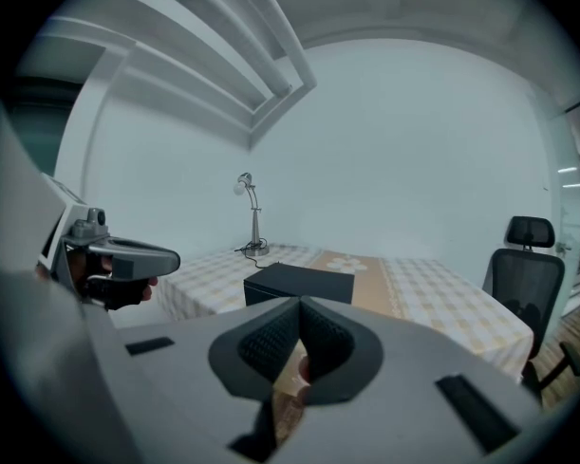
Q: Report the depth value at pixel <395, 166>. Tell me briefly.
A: 0.586 metres.
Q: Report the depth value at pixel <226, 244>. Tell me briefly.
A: 0.888 metres.
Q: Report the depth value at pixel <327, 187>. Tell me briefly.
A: 0.762 metres.
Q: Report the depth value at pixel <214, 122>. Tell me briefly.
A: 0.699 metres.
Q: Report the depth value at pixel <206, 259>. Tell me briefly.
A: 0.654 metres.
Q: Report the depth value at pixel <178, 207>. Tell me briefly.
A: 0.615 metres.
